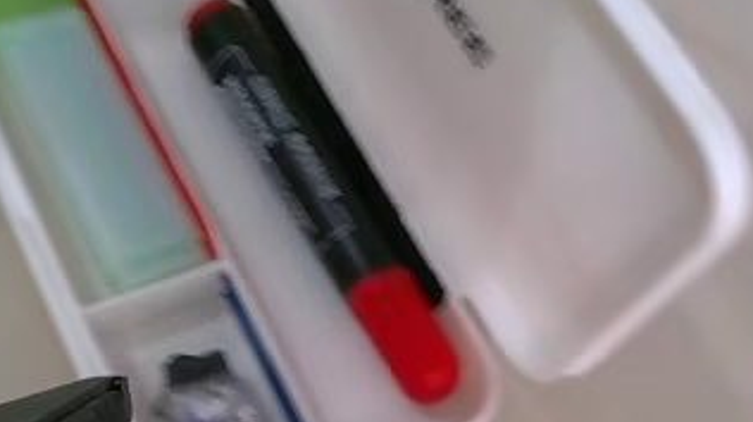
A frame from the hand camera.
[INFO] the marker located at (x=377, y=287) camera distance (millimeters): 241
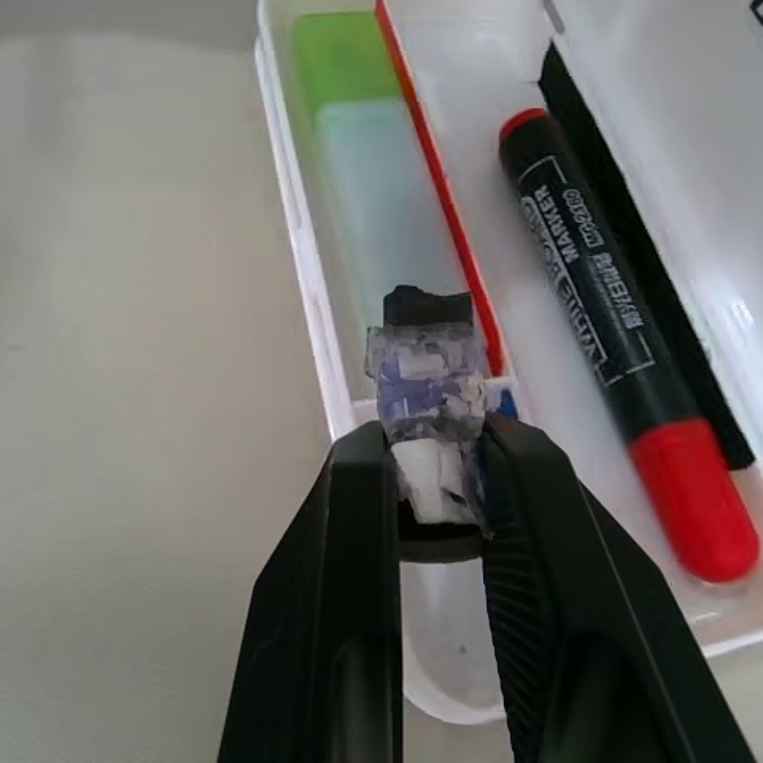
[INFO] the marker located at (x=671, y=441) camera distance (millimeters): 146
